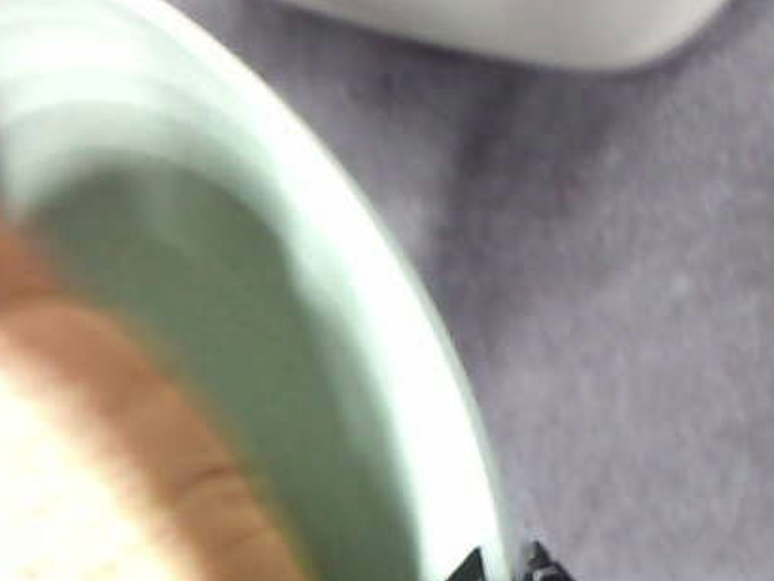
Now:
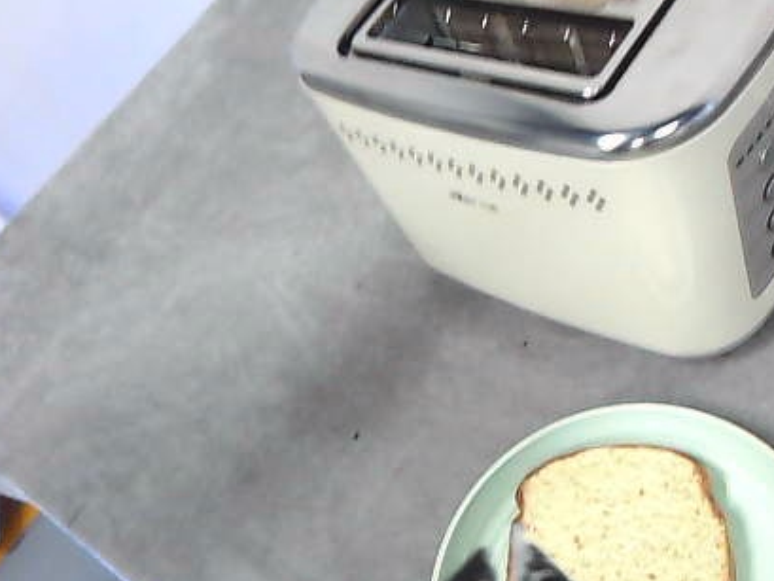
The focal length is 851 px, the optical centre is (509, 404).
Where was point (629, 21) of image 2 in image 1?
out of view
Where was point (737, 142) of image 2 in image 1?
out of view
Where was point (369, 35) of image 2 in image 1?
out of view
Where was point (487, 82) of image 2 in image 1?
out of view
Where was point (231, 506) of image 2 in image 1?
hidden
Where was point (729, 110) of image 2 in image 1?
out of view
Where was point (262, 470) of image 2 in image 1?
hidden
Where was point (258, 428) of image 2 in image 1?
hidden
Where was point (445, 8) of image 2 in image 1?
out of view
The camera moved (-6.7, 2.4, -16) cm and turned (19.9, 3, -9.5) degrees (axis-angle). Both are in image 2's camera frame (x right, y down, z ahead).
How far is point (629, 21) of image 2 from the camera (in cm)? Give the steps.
In image 1: out of view, so can't triangulate
Depth ≈ 37.0 cm
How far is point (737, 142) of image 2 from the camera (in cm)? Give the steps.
In image 1: out of view, so can't triangulate
Depth ≈ 35.4 cm
